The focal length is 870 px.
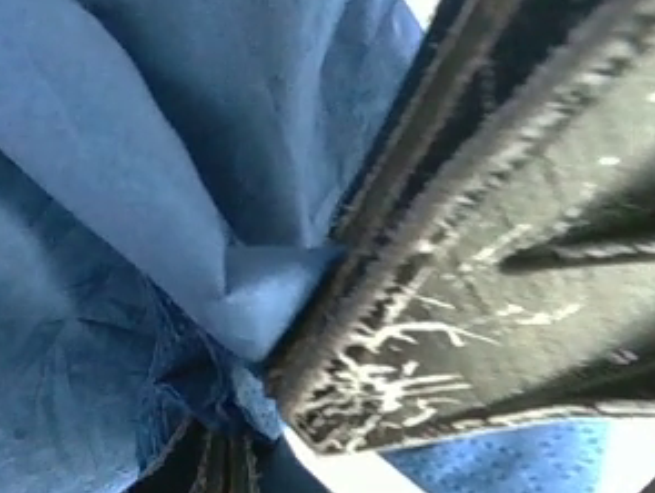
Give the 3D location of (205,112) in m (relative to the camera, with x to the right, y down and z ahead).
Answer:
(-0.016, -0.017, 0.113)

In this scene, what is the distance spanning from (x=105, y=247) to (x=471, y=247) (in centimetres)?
6.5

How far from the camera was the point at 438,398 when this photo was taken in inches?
3.54

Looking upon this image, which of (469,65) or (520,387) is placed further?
(520,387)

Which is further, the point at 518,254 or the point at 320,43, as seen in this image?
the point at 320,43

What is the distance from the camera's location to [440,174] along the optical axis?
0.226ft

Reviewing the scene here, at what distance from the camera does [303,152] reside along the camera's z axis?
0.409 ft

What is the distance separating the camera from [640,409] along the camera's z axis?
0.085 meters

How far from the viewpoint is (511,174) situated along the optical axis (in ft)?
0.219

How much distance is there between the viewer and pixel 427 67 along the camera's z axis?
76 millimetres

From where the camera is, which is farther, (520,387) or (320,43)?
(320,43)

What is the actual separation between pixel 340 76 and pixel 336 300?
51 millimetres

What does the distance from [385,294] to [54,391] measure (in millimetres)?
70

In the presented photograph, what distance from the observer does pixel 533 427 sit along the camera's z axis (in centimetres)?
10.3

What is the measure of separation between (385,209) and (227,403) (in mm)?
58

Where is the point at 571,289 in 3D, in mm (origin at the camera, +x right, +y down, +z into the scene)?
(21, 4, 78)

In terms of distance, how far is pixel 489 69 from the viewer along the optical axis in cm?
6.5

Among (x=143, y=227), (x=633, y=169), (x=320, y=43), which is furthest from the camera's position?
(x=320, y=43)

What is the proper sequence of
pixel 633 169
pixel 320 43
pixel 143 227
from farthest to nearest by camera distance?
pixel 320 43 > pixel 143 227 > pixel 633 169

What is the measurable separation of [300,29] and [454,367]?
52 mm

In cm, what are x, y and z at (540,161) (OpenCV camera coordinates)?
(1.5, -0.6, 6.6)

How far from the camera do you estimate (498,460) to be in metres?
0.105
